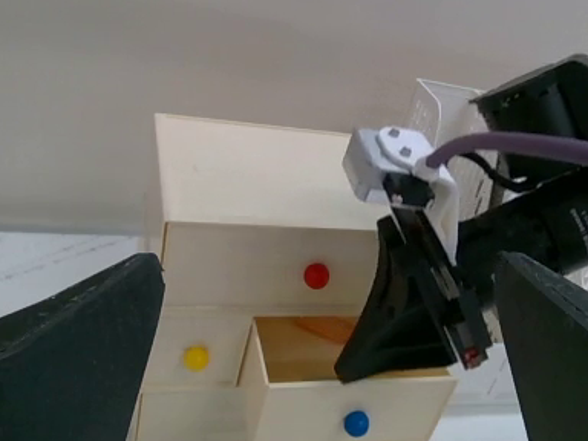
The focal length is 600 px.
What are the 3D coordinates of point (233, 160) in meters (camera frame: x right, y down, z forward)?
(-0.048, -0.049, 0.487)

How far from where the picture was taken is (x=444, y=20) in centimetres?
74.1

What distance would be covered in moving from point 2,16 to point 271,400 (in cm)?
49.0

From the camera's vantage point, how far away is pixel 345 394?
428 mm

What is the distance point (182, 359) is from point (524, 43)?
615mm

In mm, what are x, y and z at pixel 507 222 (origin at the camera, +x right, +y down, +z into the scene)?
(121, 1, 331)

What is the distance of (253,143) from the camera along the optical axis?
0.519m

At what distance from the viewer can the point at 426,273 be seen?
0.333 m

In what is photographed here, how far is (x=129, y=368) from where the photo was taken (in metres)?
0.132

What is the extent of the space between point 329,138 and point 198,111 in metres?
0.236

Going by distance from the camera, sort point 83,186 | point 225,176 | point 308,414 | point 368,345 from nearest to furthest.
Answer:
point 368,345, point 308,414, point 225,176, point 83,186

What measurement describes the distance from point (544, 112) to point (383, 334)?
16.2cm

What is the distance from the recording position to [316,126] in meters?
0.784

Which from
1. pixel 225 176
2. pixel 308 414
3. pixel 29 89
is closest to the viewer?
pixel 308 414

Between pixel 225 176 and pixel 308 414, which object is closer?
pixel 308 414

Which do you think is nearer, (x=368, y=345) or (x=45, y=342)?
(x=45, y=342)

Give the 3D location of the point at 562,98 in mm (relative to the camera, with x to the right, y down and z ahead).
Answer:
(149, -67, 317)

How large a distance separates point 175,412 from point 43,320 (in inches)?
16.62

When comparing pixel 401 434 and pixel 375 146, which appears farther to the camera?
pixel 401 434

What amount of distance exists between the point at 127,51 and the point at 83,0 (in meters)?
0.068

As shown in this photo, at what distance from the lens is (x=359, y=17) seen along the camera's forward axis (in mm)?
715

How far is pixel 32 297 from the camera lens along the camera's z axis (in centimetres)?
65.2

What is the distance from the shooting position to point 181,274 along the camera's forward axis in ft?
1.378
